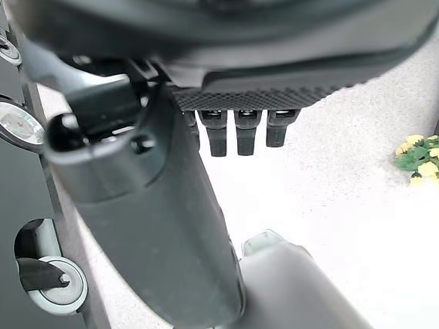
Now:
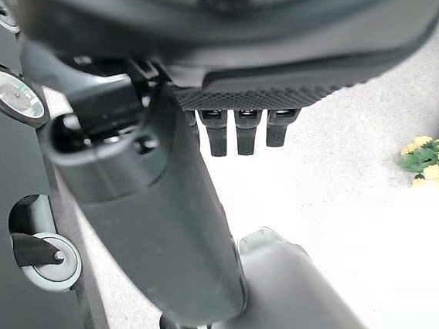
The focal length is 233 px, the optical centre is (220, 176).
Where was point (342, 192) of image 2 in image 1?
[341, 196]
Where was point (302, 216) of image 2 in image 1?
[304, 222]
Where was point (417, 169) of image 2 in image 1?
[413, 168]
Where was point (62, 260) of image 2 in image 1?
[67, 283]
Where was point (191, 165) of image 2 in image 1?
on the gripper
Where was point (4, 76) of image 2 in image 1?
[7, 107]
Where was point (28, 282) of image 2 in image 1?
[35, 306]
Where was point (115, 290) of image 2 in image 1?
[122, 310]
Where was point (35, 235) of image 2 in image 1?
[40, 259]
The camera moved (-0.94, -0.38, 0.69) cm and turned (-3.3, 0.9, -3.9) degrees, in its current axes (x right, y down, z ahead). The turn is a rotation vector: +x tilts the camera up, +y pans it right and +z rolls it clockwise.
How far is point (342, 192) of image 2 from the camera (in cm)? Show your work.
In image 1: (341, 196)
Lens distortion: small
Without the rotation = (341, 196) rotated by (3.3, -0.9, 3.9) degrees = (335, 190)
Parallax in x = 335 - 342 = -7 px, too small to triangulate
Depth ≈ 43.9 cm
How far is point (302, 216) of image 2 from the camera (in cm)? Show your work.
In image 1: (304, 222)
Lens distortion: small
Without the rotation = (304, 222) rotated by (3.3, -0.9, 3.9) degrees = (296, 213)
Parallax in x = 296 - 302 = -6 px, too small to triangulate
Depth ≈ 44.6 cm
